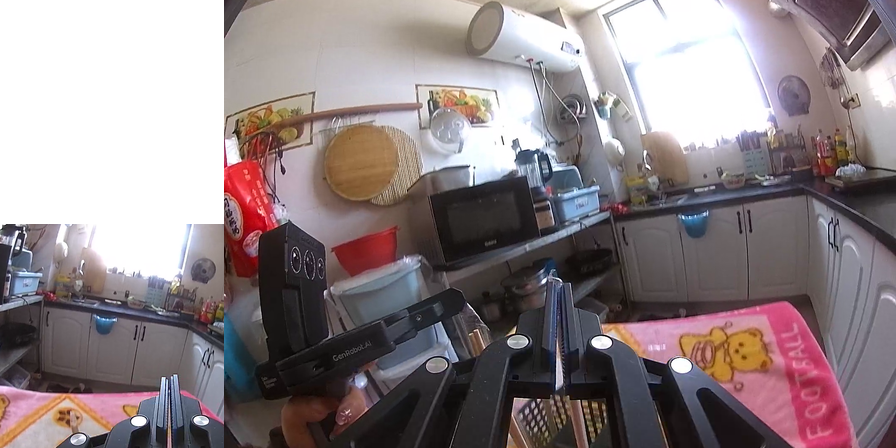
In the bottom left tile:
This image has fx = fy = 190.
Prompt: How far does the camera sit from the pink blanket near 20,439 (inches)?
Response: Approximately 15.8 inches.

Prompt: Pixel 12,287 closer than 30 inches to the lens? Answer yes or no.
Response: No.

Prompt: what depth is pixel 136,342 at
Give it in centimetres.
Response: Approximately 159.0 centimetres.

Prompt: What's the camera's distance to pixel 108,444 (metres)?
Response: Approximately 0.065 metres.

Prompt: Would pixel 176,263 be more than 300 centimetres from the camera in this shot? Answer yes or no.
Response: No.

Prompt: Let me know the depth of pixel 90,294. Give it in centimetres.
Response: Approximately 201.9 centimetres.

